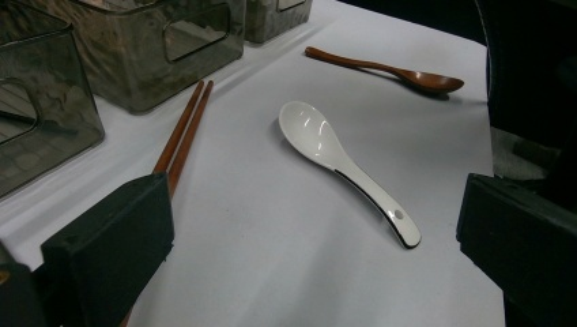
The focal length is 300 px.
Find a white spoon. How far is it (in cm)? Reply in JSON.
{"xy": [305, 126], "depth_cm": 22.8}
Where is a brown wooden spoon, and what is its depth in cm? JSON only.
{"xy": [433, 83], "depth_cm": 32.6}
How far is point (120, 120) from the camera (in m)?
0.222
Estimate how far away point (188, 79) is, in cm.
25.9
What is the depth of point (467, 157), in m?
0.259
